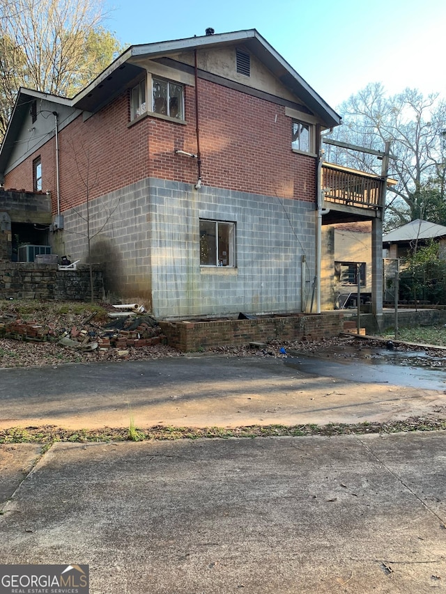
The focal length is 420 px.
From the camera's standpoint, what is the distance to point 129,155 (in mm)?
10906

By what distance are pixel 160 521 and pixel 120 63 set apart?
10.1m

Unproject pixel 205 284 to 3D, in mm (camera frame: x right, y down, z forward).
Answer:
(-474, -335, 11289)

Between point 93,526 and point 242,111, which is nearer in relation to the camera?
point 93,526

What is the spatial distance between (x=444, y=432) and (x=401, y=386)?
7.86ft

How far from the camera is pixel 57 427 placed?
174 inches

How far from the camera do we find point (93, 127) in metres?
12.6

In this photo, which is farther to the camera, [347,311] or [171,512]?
[347,311]

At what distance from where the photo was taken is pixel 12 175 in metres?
19.8

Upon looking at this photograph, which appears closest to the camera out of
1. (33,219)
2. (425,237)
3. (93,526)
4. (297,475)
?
(93,526)

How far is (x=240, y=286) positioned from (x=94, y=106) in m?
6.73

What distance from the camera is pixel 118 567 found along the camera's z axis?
7.33ft

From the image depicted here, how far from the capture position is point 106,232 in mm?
12039

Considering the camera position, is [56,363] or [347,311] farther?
[347,311]

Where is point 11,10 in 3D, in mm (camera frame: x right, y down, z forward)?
(-9232, -12501, 18469)

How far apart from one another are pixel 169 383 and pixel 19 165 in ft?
53.6

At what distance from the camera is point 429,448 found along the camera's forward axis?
408cm

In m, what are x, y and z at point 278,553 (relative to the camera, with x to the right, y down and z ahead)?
(0.31, 1.45, 2.38)

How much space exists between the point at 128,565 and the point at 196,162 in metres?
10.1

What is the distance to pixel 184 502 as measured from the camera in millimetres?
2930

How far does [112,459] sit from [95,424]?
1.03 m

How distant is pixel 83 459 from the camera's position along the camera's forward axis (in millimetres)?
3598

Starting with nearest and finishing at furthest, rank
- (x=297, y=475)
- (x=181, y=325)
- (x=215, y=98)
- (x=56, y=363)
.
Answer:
(x=297, y=475), (x=56, y=363), (x=181, y=325), (x=215, y=98)
